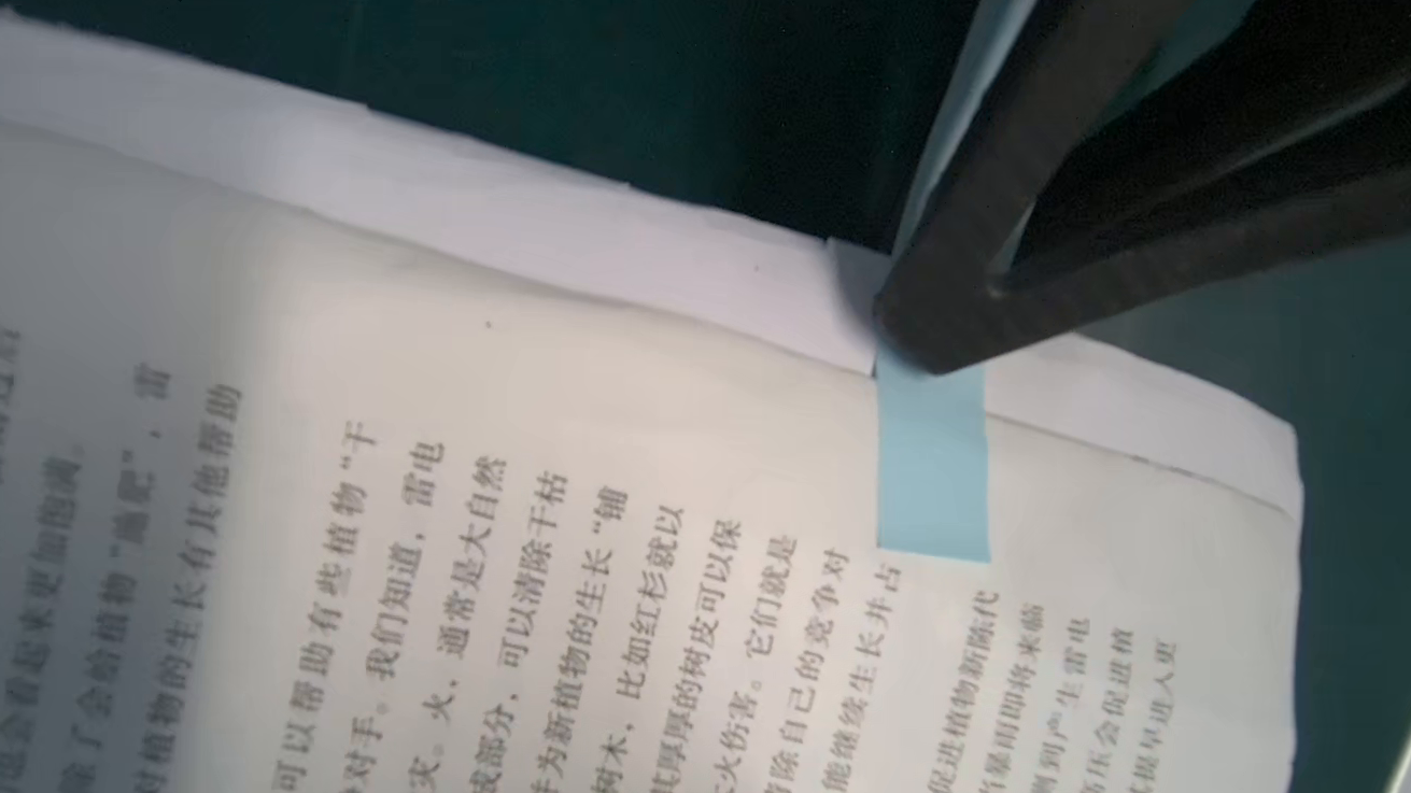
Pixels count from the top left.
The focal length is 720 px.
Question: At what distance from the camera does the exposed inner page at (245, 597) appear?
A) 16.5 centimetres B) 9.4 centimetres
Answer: B

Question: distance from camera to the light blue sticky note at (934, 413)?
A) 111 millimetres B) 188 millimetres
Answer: A

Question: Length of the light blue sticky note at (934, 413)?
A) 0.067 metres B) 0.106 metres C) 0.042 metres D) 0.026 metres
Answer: D

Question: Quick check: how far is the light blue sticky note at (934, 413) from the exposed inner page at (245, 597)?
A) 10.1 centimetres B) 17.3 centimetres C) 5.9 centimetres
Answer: A

